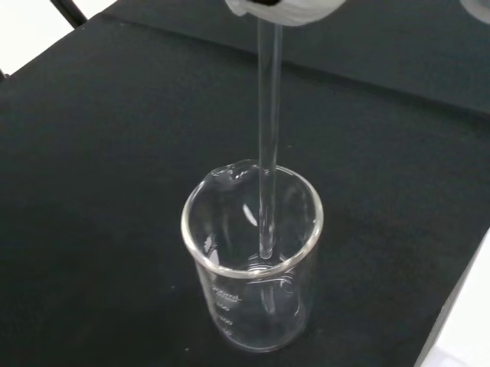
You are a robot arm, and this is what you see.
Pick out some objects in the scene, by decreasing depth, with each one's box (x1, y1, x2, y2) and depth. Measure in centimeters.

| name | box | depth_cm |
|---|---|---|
| clear glass beaker | [181, 161, 323, 352] | 23.1 |
| white box | [415, 230, 490, 367] | 19.2 |

